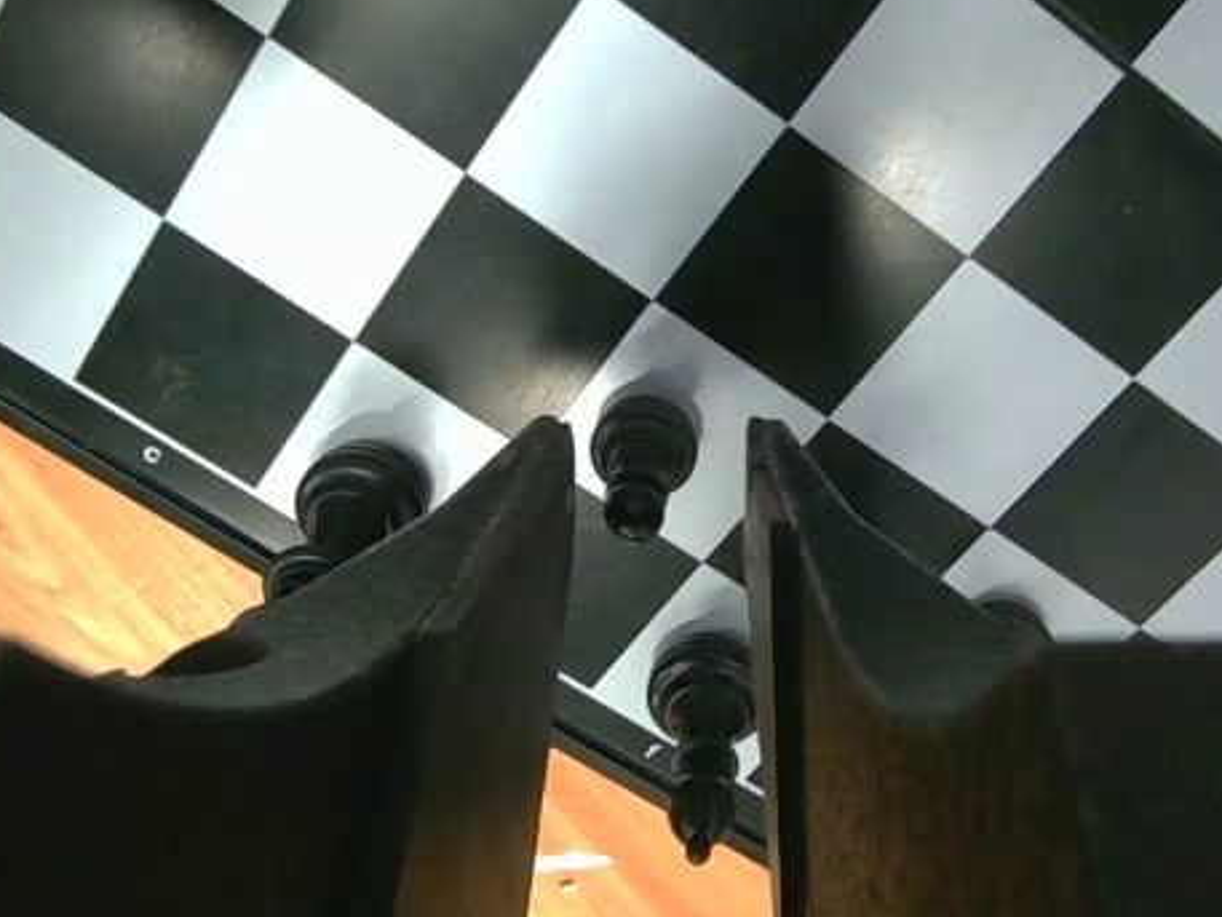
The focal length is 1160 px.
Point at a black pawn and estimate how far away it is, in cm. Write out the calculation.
Location: (643, 458)
Endpoints: (604, 515), (671, 402)
Size in the image = √((671 - 604)² + (515 - 402)²) = 131 px
Physical size ≈ 1.9 cm
Depth = focal length · physical size / size in the image = 1160 · 1.9 / 131 = 16.8 cm
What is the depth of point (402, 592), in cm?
8.8
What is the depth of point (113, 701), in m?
0.041
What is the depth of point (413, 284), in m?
0.165
